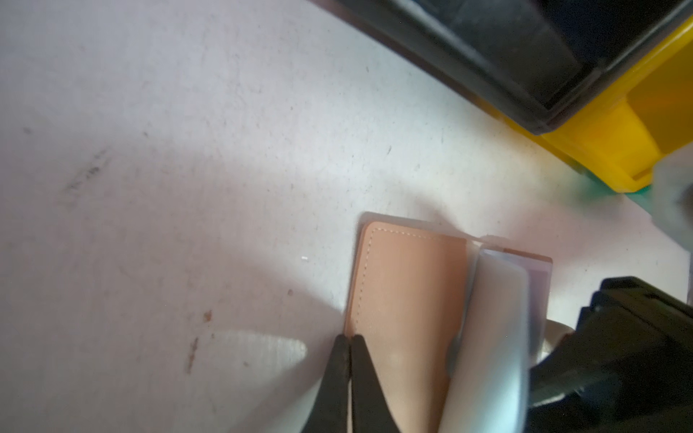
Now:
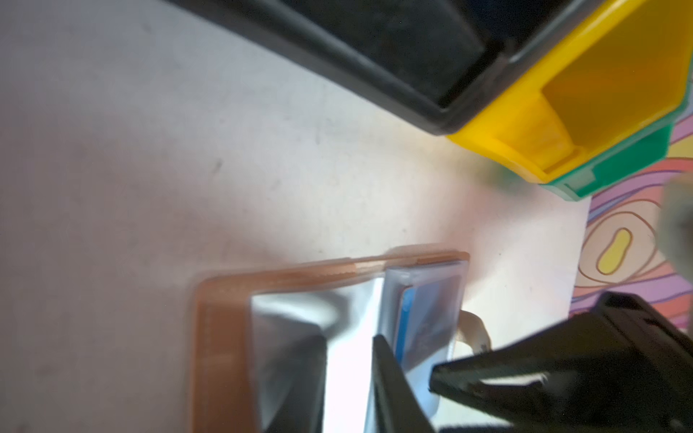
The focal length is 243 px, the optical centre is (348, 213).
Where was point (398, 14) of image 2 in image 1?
[527, 48]
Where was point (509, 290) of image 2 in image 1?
hidden
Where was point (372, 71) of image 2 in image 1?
[504, 83]
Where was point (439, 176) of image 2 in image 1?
[525, 180]
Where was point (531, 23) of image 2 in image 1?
[618, 47]
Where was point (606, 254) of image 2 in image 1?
out of view
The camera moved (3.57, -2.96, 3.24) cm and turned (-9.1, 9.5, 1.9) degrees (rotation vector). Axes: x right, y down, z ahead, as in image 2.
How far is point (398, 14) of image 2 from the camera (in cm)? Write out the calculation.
Match in image 1: (527, 48)
Lens distortion: small, but non-square pixels can throw off triangulation
Depth by eye ≈ 5.1 cm
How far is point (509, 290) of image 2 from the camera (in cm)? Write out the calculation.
Match in image 1: hidden, so can't triangulate
Depth by eye ≈ 24.5 cm
